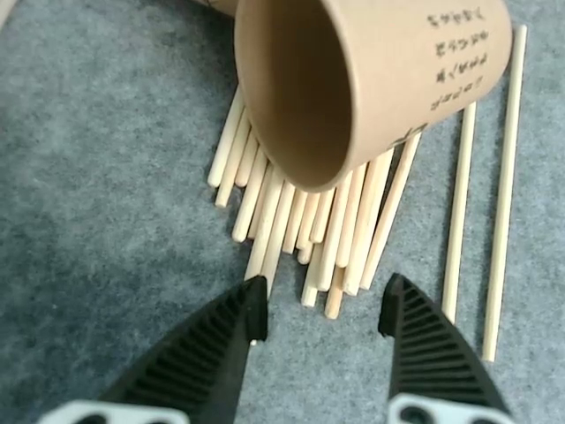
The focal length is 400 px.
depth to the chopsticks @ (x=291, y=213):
167 mm
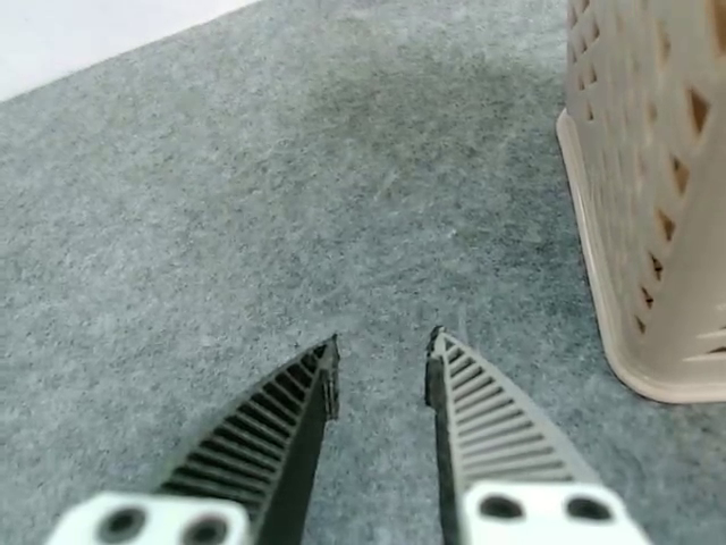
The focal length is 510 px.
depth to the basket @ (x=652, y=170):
114 mm
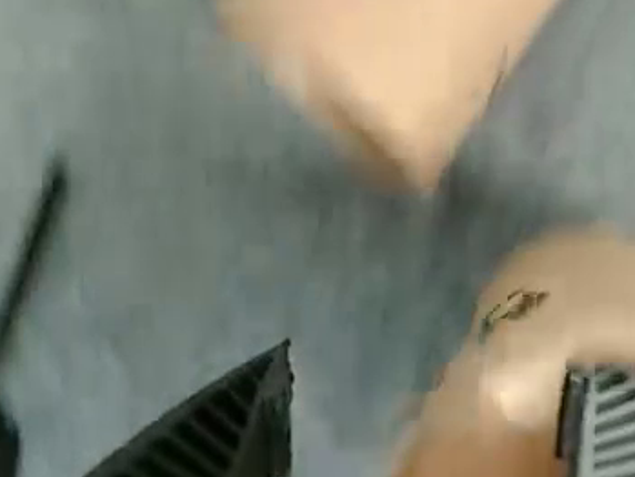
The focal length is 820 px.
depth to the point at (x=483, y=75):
182 mm
